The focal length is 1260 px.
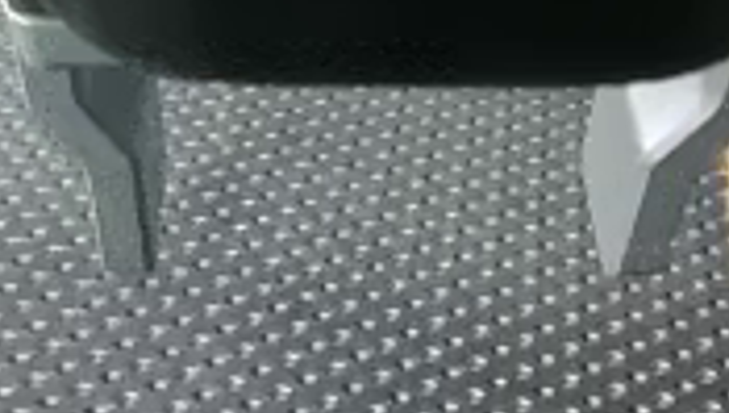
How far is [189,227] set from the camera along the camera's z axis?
23.86 inches

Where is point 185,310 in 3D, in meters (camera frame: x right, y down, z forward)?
(-0.080, 0.046, 0.560)

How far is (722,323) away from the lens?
59.9 cm

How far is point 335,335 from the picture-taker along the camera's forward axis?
561mm

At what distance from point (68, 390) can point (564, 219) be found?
26.7 centimetres

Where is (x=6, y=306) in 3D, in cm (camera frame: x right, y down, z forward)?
(-15.7, 4.4, 54.8)

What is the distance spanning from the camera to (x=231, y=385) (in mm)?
530

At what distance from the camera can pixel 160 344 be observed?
1.776 ft

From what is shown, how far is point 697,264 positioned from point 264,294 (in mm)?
215

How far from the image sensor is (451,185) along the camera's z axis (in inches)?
25.94

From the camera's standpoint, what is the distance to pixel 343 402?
0.529m

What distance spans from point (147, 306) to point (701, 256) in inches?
10.79

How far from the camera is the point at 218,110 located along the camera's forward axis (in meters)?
0.686

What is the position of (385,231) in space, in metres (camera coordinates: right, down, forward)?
(0.010, 0.012, 0.621)

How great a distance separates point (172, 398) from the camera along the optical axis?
0.518 metres

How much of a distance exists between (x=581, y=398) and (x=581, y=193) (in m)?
0.148
